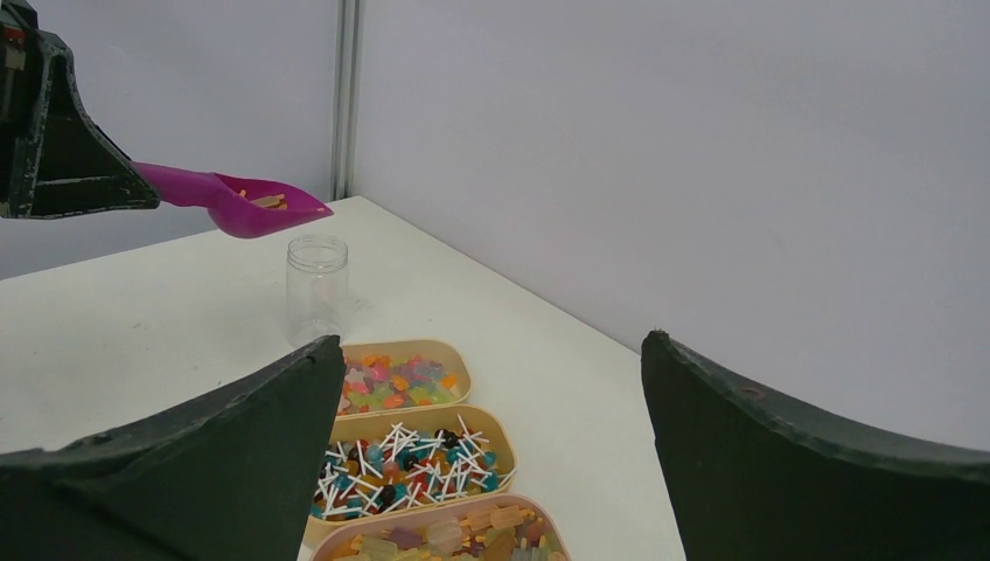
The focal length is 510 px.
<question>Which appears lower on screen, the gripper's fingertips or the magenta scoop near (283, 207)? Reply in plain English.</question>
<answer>In the picture, the gripper's fingertips appear lower than the magenta scoop near (283, 207).</answer>
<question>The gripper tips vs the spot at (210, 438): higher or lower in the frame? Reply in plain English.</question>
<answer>In the frame, the gripper tips appear higher than the spot at (210, 438).</answer>
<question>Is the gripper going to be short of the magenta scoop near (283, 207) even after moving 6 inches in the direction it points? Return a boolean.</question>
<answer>True</answer>
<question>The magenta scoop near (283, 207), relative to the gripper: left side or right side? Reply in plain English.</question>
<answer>The magenta scoop near (283, 207)? left.</answer>
